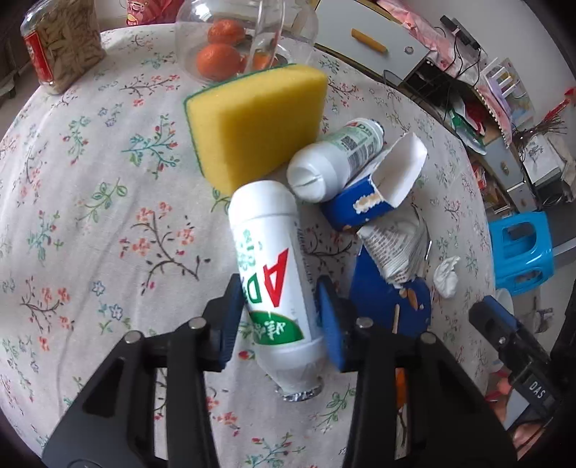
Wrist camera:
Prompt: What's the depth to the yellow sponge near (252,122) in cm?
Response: 9.7

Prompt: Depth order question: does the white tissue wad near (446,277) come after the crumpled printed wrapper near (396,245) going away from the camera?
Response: Yes

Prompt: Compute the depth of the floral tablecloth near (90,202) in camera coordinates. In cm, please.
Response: 10.6

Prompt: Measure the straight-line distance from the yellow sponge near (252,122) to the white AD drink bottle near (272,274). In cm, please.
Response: 7.1

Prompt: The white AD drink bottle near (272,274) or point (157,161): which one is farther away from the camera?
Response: point (157,161)

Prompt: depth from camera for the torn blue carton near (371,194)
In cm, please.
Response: 11.1

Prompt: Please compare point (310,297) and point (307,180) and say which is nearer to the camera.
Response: point (310,297)

